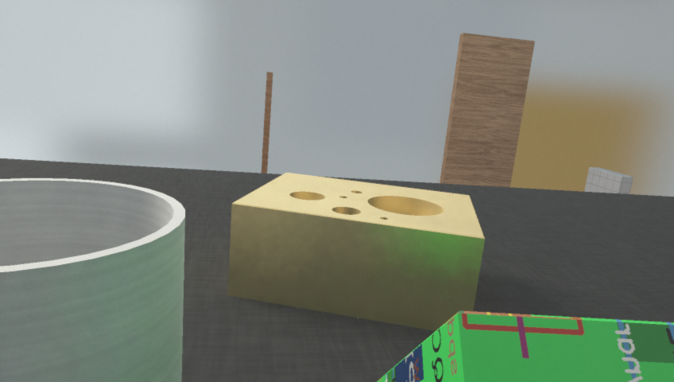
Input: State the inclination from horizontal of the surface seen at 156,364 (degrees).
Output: about 90 deg
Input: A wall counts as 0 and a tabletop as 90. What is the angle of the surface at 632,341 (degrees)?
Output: about 42 deg
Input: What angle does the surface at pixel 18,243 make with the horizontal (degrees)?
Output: about 90 deg
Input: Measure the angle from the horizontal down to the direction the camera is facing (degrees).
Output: about 13 deg
